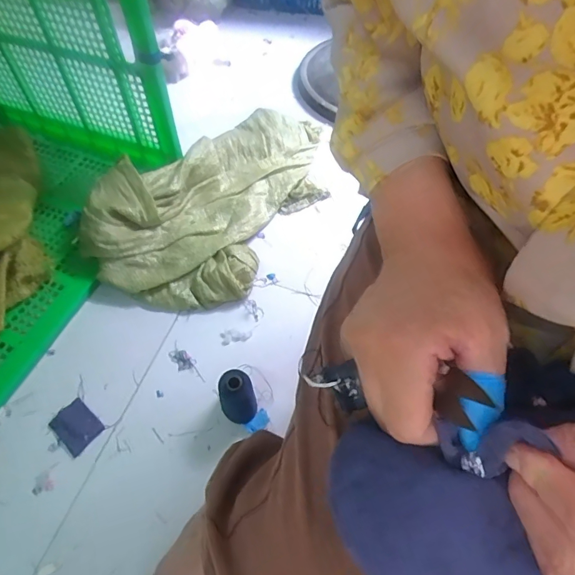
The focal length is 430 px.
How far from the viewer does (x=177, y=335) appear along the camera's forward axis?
32.16 inches

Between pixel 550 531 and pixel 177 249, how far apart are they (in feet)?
2.582

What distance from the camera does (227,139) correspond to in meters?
1.040

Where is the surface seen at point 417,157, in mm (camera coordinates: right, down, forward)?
(80, -80, 264)

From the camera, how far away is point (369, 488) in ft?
0.657

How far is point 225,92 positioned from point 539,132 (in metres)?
1.256

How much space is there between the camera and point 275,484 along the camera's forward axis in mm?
269

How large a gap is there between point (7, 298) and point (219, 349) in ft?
1.334

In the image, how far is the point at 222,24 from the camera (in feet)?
4.636

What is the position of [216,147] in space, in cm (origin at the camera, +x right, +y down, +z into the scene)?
(-16.8, -33.2, 101.7)

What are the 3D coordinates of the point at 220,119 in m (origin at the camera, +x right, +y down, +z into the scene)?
(-0.202, -0.512, 1.302)

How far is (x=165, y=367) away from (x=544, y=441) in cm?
68.9

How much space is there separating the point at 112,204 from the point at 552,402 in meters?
0.822

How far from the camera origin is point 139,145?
3.323ft

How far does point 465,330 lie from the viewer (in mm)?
207

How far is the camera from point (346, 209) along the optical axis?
99.9cm

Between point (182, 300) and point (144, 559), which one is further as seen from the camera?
point (182, 300)

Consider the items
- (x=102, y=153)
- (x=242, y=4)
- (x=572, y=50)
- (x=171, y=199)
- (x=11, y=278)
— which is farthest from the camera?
(x=242, y=4)

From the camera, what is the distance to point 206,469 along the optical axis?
26.45 inches

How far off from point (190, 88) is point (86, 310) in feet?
2.539

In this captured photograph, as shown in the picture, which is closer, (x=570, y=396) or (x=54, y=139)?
(x=570, y=396)

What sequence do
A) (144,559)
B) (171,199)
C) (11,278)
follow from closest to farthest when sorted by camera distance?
(144,559), (11,278), (171,199)
